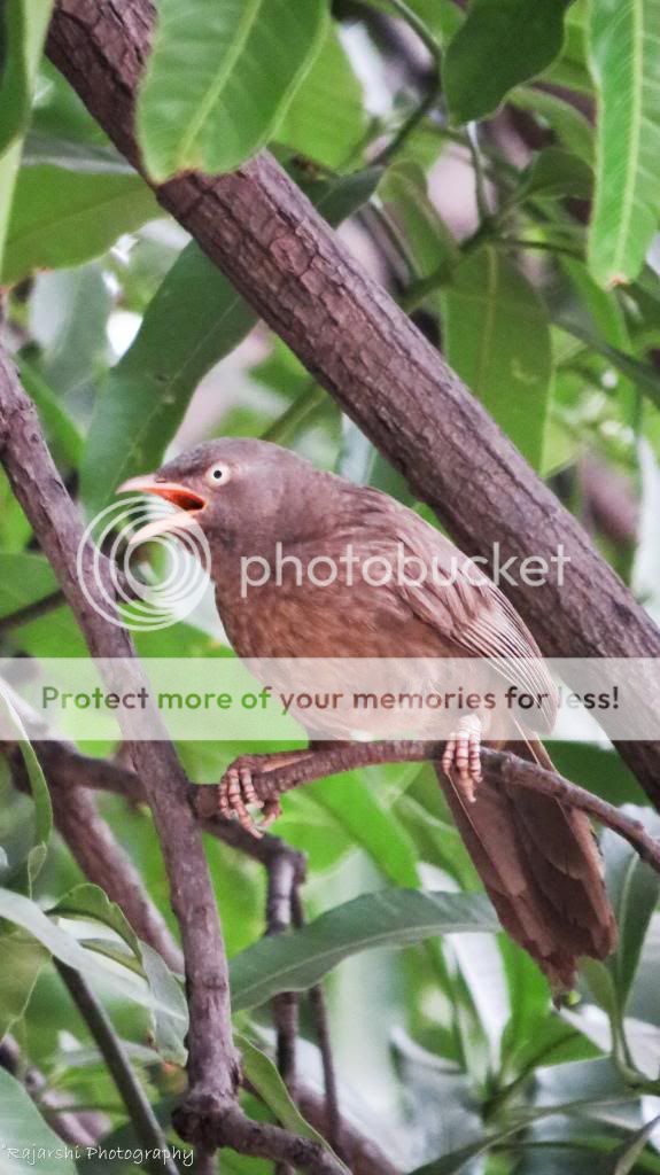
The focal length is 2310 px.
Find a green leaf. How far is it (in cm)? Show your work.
Position in the image: (161, 372)
Endpoints: (88, 507), (217, 271)
Span in the image = √((217 − 88)² + (507 − 271)²) = 269 px
Actual span ≈ 10.2 cm
Depth = focal length × actual span ÷ span in the image = 2310 × 10.2 ÷ 269 = 87.6 cm
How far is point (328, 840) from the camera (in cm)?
102.9
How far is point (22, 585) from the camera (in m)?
0.907
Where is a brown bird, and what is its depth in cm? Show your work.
Position in the image: (394, 627)
Endpoints: (210, 443), (614, 941)
Span in the image = √((614 − 210)² + (941 − 443)²) = 641 px
Actual span ≈ 21.3 cm
Depth = focal length × actual span ÷ span in the image = 2310 × 21.3 ÷ 641 = 76.8 cm
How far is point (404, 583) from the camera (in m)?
0.742
